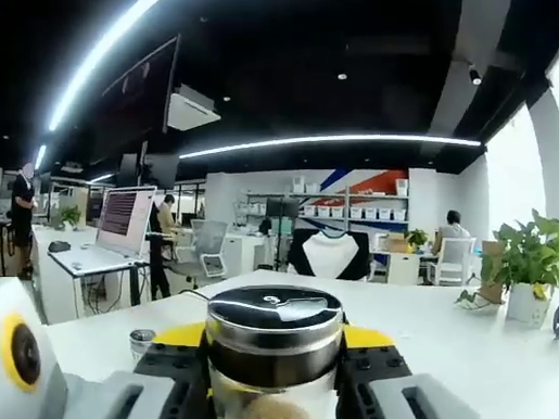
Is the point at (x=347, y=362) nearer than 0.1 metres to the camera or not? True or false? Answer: True.
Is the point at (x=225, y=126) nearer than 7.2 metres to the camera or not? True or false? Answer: True.
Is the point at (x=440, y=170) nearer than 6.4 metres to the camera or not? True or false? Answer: True.
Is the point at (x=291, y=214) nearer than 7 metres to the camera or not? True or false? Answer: True.
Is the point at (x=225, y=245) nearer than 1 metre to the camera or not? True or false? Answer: False.
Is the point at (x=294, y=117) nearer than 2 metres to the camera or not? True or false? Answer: False.
